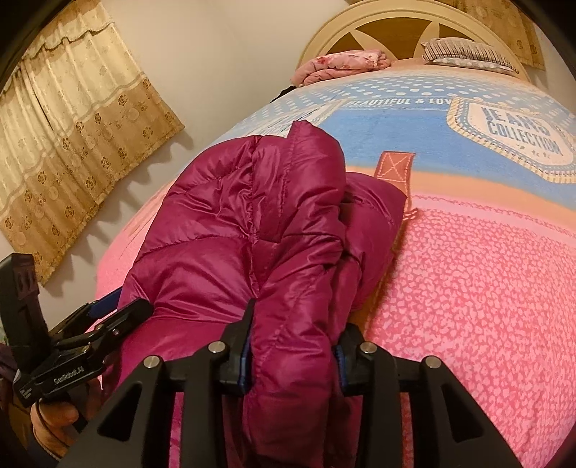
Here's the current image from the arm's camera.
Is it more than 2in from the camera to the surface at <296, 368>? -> yes
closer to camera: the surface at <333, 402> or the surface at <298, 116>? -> The surface at <333, 402> is in front.
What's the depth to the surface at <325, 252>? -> About 3.9in.
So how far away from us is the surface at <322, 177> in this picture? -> Close to 4.6in.
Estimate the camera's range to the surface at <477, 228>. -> Somewhere near 5.7in.
